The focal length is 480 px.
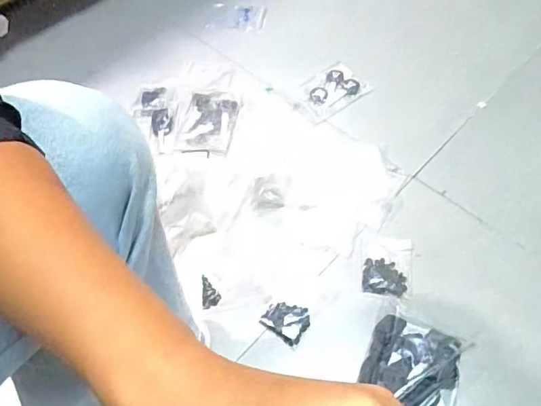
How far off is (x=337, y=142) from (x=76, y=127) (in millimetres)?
590

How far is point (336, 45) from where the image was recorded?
1.006 m

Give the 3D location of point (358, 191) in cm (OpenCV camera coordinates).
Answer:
(13.9, -1.8, 75.7)

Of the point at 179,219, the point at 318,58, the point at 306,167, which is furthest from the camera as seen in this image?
the point at 318,58

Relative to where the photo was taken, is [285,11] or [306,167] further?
[285,11]

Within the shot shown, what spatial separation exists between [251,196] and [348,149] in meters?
0.185

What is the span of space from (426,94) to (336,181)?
0.265 metres

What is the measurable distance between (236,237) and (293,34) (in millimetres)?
537

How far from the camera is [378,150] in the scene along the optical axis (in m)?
0.791

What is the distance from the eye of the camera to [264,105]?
2.851ft

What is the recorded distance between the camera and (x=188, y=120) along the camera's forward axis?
837 mm

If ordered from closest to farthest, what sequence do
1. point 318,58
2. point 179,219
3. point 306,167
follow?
point 179,219, point 306,167, point 318,58

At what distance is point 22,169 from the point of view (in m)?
0.204

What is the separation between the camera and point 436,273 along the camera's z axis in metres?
0.683

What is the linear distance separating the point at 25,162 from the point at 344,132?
66.4 cm

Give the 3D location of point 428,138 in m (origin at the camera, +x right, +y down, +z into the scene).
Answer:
(0.266, -0.109, 0.816)

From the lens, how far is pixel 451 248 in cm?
70.8

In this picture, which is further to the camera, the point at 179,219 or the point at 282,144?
the point at 282,144

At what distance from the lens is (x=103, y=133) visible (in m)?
0.270

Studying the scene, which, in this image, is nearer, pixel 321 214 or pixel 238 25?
pixel 321 214

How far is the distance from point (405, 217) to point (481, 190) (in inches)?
5.46

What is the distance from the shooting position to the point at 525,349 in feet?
2.030

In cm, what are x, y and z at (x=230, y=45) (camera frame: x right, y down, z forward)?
(-8.5, -33.9, 104.0)
